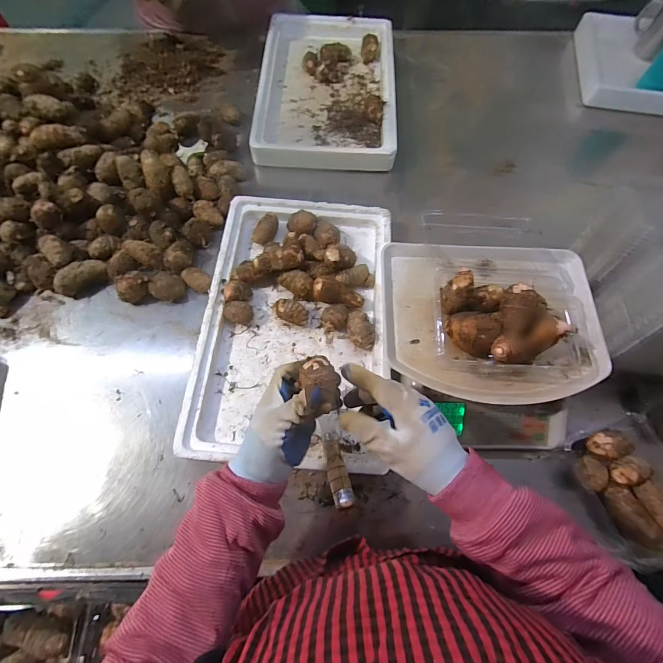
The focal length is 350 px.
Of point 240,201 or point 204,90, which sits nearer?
point 240,201

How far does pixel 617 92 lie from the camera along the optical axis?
84.5 cm

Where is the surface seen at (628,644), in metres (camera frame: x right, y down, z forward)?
(0.215, 0.227, 0.255)

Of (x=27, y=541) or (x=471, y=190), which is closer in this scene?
(x=27, y=541)

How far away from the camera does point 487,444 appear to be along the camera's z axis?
507 mm

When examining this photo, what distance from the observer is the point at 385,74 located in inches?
32.76

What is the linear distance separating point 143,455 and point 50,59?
42.63 inches

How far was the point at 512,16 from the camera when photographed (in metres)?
1.106

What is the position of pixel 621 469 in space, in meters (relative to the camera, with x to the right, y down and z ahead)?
(0.402, 0.192, 0.487)

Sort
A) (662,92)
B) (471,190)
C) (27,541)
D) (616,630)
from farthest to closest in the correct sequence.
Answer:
(662,92) > (471,190) > (27,541) > (616,630)

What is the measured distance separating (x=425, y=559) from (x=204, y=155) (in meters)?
0.804

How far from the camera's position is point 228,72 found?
2.890 feet

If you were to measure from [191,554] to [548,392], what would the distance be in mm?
442

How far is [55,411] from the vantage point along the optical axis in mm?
536

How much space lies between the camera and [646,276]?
48.7cm

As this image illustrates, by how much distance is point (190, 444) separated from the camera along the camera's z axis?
477 millimetres

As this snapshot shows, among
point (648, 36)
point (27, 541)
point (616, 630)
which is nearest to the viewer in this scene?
point (616, 630)

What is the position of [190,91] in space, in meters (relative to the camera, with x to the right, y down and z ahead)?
(-0.342, -0.583, 0.839)

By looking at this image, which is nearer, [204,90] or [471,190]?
[471,190]

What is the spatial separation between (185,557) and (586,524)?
55.4cm

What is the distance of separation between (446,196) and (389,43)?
456mm

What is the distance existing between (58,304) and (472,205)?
0.826 m

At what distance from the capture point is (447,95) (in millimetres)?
874
